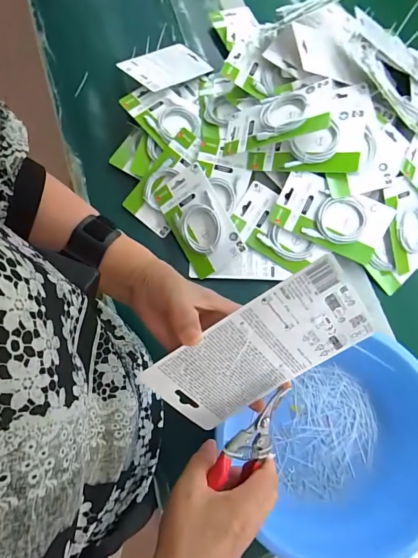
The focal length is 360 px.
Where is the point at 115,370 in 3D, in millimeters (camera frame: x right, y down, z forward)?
(-77, 75, 297)

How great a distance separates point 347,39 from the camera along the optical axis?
67.1cm

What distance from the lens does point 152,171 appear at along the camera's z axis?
2.182ft

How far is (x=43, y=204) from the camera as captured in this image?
34.6 cm

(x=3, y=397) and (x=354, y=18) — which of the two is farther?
(x=354, y=18)

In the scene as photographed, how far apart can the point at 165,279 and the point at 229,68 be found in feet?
1.621

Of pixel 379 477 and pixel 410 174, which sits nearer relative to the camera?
pixel 379 477

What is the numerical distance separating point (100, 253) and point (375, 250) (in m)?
0.473

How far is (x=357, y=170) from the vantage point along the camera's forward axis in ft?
1.932

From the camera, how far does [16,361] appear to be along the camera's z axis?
0.593ft

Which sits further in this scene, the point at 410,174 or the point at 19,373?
the point at 410,174

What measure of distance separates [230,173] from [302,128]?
144 millimetres

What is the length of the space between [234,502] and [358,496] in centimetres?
34.0

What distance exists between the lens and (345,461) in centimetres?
56.7

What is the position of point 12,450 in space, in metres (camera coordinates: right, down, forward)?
(-0.093, 0.081, 0.171)

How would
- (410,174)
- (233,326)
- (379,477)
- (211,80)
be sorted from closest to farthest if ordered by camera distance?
(233,326), (379,477), (410,174), (211,80)

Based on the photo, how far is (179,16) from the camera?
31.79 inches

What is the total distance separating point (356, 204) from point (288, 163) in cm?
13.0

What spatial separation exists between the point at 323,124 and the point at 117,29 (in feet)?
2.123

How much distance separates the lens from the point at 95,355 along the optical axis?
0.960ft

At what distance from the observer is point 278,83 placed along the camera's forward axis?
0.657 meters

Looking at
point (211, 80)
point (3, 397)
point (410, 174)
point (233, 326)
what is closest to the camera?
point (3, 397)

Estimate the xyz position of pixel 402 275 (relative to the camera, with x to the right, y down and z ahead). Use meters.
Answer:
(0.346, -0.006, 0.645)
